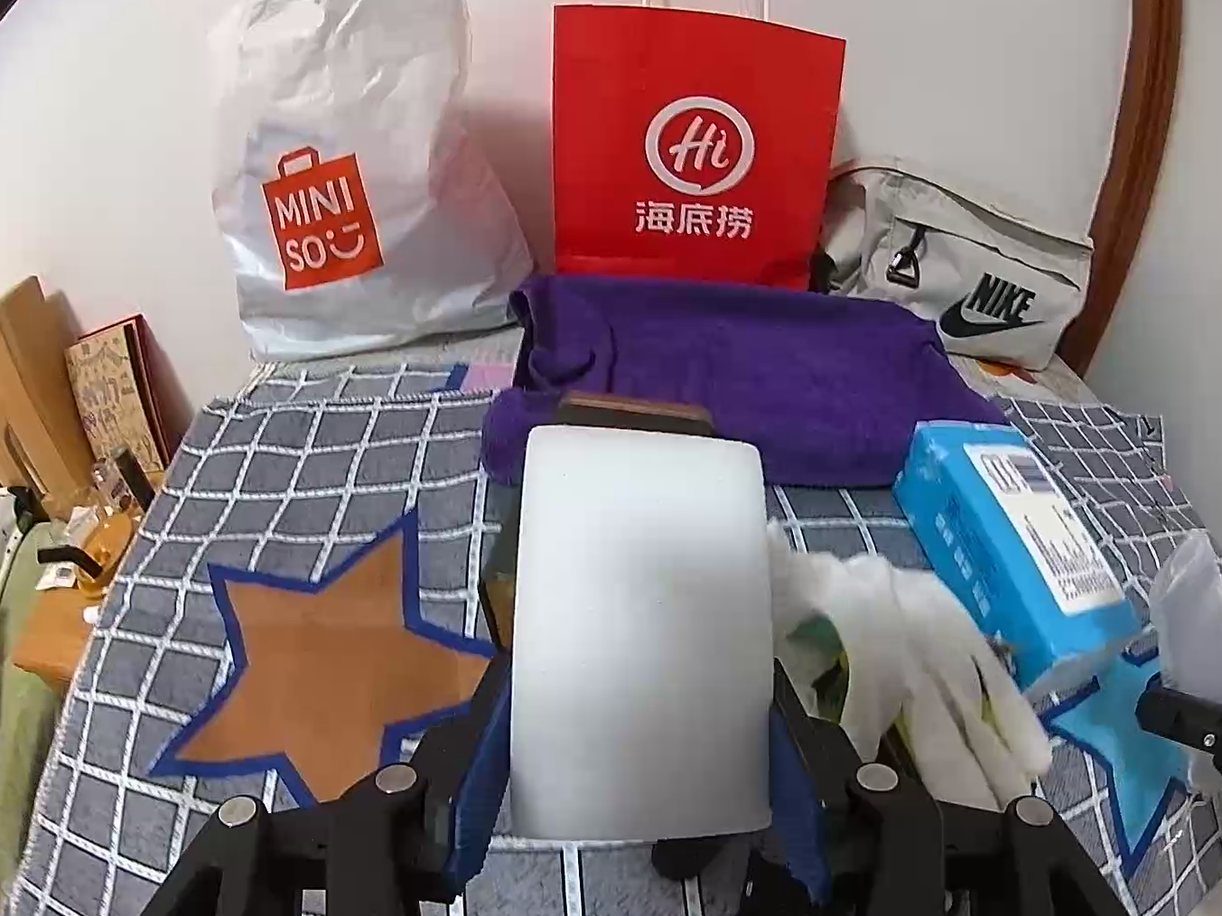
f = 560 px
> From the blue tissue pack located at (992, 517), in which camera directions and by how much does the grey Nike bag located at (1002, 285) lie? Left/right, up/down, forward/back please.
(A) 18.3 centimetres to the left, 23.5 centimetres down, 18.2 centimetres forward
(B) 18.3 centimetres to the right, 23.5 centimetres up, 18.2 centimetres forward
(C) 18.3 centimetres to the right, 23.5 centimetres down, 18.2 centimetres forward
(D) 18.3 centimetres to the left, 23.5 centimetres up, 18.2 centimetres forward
B
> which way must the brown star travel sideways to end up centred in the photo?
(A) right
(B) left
A
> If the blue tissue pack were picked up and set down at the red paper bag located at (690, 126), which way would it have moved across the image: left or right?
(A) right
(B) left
B
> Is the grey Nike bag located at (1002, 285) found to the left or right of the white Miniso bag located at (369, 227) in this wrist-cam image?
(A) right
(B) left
A
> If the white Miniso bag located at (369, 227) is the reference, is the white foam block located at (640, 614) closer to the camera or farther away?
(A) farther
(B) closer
B
